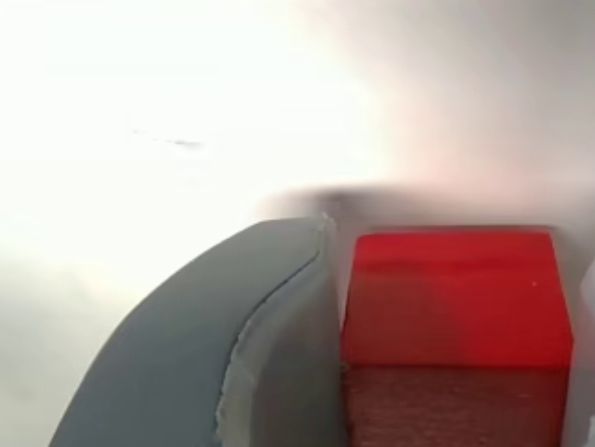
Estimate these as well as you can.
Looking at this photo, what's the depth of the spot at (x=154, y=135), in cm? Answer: 15.9 centimetres
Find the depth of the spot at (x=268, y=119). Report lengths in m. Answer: 0.152 metres
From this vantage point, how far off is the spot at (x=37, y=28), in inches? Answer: 6.0 inches
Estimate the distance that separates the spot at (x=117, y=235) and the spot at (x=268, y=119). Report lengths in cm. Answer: 5.0 centimetres
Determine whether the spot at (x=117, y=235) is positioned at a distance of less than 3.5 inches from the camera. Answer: No
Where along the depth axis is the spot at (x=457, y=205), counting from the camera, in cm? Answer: 15.3 centimetres
